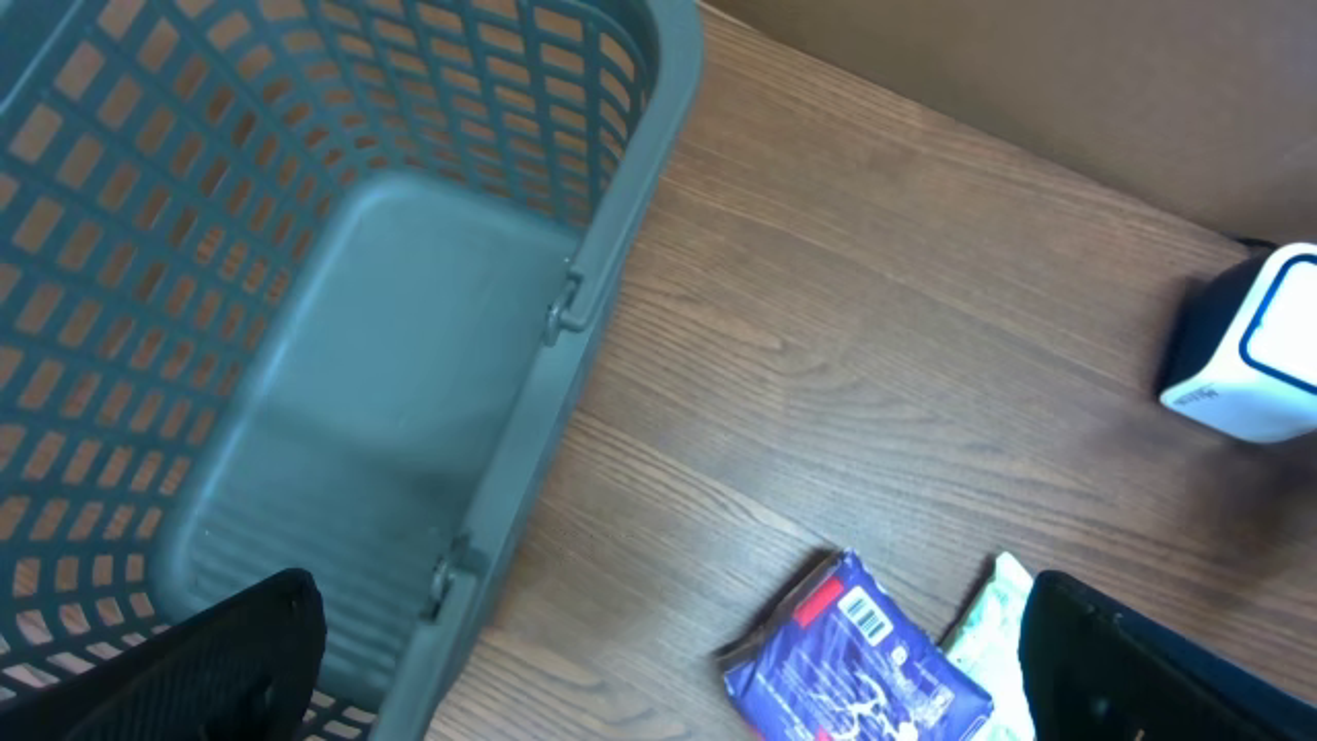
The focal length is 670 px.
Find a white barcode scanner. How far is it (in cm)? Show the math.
Location: (1241, 361)
Edge pixels: (1238, 266), (1238, 437)
Span in the image = 437 - 266 = 171 px
Physical span ≈ 12.9 cm
Distance from the camera = focal length · physical span / span in the image = 670 · 12.9 / 171 = 50.5 cm
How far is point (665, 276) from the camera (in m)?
0.545
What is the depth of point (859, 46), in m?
0.571
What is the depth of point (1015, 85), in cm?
53.3
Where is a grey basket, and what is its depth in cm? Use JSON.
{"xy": [326, 192], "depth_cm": 50.3}
